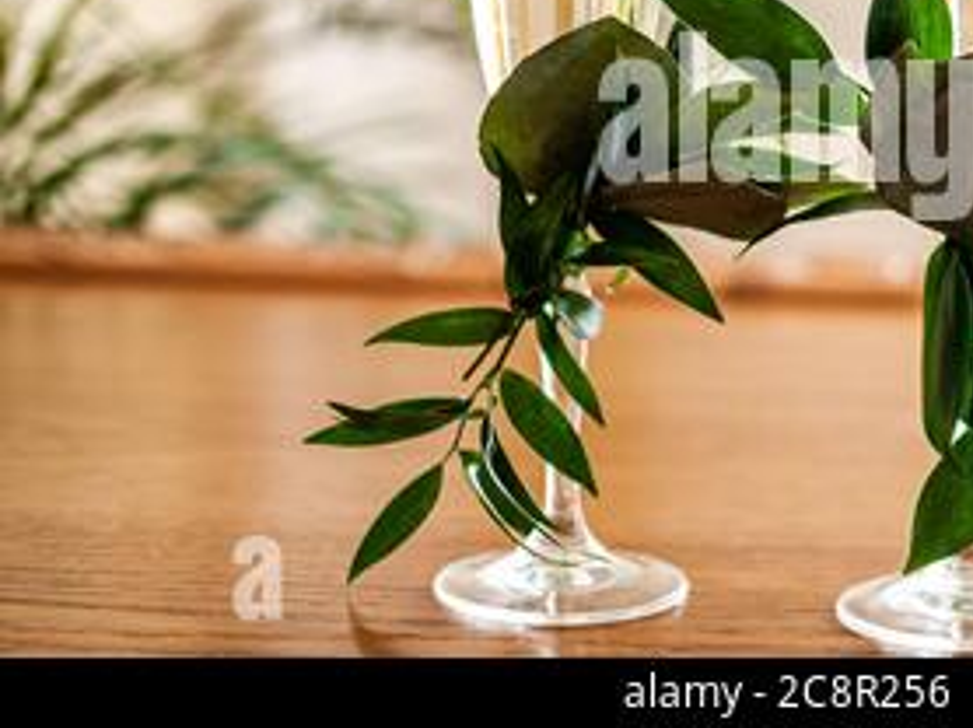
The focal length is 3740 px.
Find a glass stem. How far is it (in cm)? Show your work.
Location: (554, 481)
Edge pixels: (565, 334), (572, 551)
Size in pixels = sqrt((572 - 565)**2 + (551 - 334)**2) = 217 px
Real size ~ 5.4 cm
Depth = focal length * real size / size in pixels = 3740 * 5.4 / 217 = 93.1 cm
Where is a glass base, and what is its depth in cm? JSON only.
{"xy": [967, 610], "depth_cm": 89.2}
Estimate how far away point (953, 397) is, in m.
0.848
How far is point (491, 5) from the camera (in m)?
0.903
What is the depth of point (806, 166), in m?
0.864
